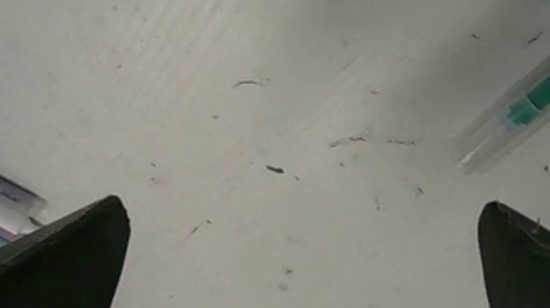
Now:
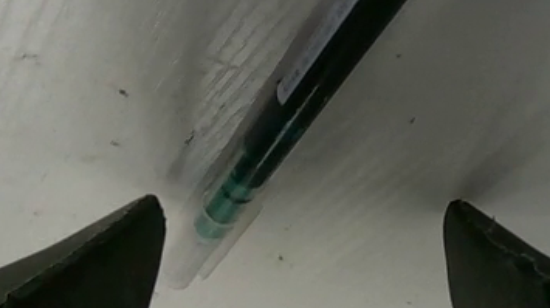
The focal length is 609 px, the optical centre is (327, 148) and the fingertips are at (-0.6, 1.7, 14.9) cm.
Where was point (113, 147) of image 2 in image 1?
[472, 39]
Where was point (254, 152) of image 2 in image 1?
out of view
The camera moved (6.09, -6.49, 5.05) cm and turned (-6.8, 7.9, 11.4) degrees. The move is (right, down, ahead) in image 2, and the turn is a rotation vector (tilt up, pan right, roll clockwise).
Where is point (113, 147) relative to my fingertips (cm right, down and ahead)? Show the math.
In image 1: (472, 39)
Lens distortion: small
With the camera's turn undone = (472, 39) rotated by (6.8, -7.9, -11.4) degrees = (357, -53)
Parallax in x = 357 − 113 = 244 px
Pixels from centre = 357 − 327 = 30 px
Depth = (focal length × move right − pixels from centre × move ahead) ÷ parallax = (609 × 6.09 − 30 × 5.05) ÷ 244 = (3708.81 − 151.5) ÷ 244 = 3557.31 ÷ 244 = 14.6 cm
Right of the camera = (x − centre x) × depth ÷ focal length = (113 − 327) × 14.6 ÷ 609 = -5.1 cm
Down from the camera = (y − centre y) × depth ÷ focal length = (147 − 148) × 14.6 ÷ 609 = 0.0 cm
From the fingertips = (right, down, depth) − fingertips = (-5.1, 0.0, 14.6) − (-0.6, 1.7, 14.9) = (-4.5, -1.7, -0.3) cm
Between the fingers? maybe
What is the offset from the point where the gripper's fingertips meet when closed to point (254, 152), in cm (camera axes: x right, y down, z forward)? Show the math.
In image 1: out of view, so can't triangulate
Depth by eye ≈ 13.3 cm
Right of the camera = (x − centre x) × depth ÷ focal length = (254 − 327) × 13.3 ÷ 609 = -1.6 cm
Down from the camera = (y − centre y) × depth ÷ focal length = (152 − 148) × 13.3 ÷ 609 = 0.1 cm
From the fingertips = (right, down, depth) − fingertips = (-1.6, 0.1, 13.3) − (-0.6, 1.7, 14.9) = (-1.0, -1.6, -1.6) cm
Between the fingers? no
